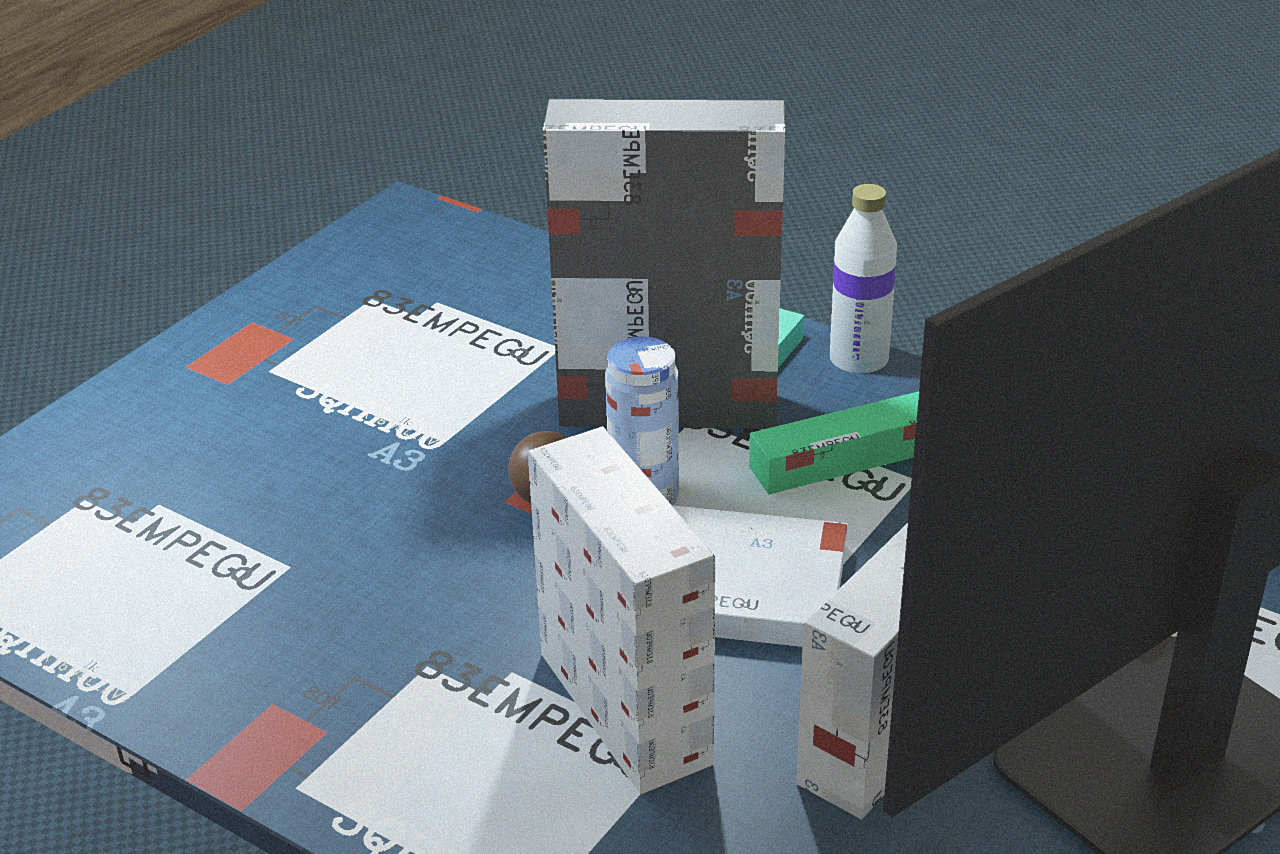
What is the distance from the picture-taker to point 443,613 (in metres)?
1.538

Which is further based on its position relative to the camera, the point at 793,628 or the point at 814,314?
the point at 814,314

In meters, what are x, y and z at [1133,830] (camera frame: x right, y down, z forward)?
(0.349, 0.286, 1.326)

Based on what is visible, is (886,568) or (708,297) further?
(708,297)

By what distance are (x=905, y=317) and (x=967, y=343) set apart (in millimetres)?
2243

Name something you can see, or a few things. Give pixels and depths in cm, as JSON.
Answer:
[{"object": "box", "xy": [834, 444], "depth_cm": 164.9}]

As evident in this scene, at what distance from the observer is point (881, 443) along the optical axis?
5.477ft

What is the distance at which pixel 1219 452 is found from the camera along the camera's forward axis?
1205 millimetres

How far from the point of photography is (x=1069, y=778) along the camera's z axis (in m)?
1.366

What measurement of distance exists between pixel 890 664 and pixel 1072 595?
160 mm

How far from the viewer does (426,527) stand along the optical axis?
5.340 feet

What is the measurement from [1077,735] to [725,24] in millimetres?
2977

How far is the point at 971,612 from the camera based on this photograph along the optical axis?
110.3cm

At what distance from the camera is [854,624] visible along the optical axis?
1.282 meters

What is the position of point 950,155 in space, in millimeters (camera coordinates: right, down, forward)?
(605, -529, 3649)

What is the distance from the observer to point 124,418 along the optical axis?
1766 mm

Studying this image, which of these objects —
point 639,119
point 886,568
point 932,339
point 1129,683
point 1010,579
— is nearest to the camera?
point 932,339

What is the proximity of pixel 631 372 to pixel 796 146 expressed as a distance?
222.8 cm
